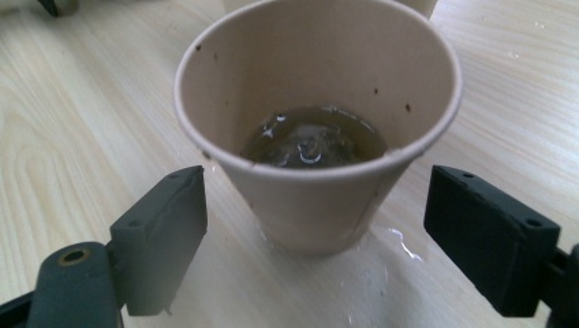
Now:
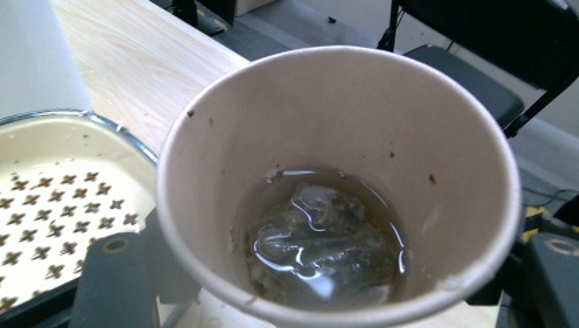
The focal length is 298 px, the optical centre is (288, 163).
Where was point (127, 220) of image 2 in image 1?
out of view
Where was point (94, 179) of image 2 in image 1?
out of view
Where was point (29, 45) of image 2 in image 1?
out of view
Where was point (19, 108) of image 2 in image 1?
out of view
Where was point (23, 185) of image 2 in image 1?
out of view
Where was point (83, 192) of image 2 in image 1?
out of view
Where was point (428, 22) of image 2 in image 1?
out of view
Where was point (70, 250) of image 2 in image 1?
out of view
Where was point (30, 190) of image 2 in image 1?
out of view
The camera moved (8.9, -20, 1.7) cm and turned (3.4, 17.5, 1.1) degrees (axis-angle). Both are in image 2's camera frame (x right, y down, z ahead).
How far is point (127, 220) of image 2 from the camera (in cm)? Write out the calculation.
Same point in image 1: out of view, so can't triangulate
Estimated depth: about 15.4 cm
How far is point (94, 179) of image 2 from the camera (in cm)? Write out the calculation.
Same point in image 1: out of view, so can't triangulate
Estimated depth: about 16.5 cm
